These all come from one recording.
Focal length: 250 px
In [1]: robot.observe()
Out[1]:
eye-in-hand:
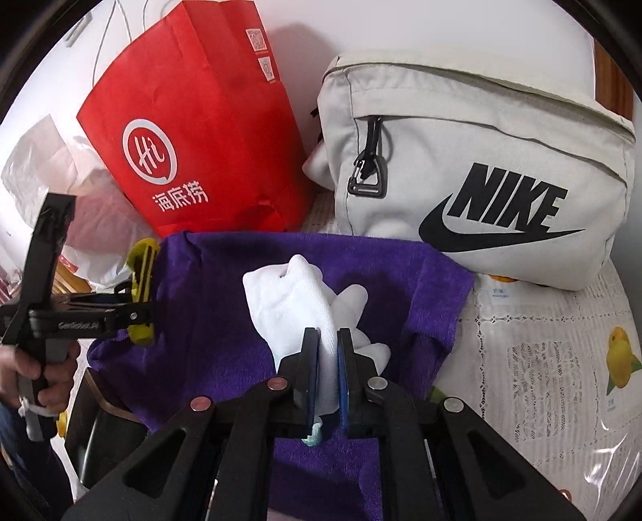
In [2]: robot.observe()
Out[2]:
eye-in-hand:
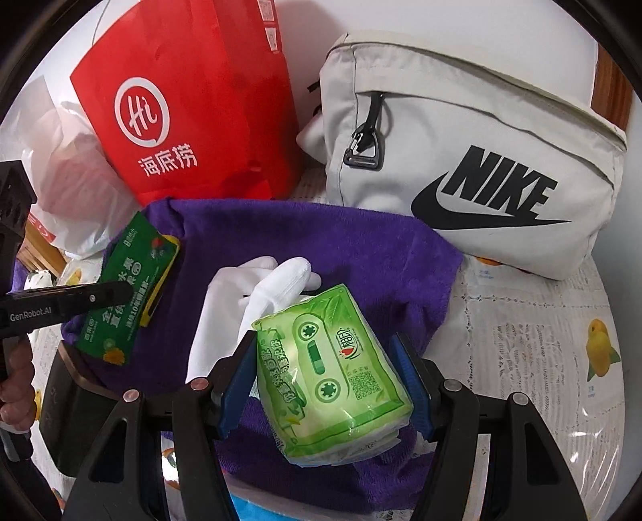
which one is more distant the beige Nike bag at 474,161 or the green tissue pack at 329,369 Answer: the beige Nike bag
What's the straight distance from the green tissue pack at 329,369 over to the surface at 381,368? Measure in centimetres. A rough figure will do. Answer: about 2 cm
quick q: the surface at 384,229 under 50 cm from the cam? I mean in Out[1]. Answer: yes
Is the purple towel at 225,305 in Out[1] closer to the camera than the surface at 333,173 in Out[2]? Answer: no
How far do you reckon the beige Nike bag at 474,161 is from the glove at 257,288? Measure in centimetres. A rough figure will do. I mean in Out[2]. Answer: about 17 cm
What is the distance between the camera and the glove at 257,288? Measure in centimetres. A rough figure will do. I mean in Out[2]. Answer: about 16 cm
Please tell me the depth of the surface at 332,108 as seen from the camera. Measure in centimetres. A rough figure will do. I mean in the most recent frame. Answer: about 18 cm
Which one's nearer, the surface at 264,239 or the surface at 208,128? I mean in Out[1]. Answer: the surface at 208,128
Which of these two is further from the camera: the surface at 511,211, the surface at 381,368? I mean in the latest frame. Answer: the surface at 511,211
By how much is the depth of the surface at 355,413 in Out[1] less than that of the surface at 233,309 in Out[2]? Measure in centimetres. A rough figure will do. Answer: 8 cm
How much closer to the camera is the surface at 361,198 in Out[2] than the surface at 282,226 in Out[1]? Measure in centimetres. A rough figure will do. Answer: 5 cm
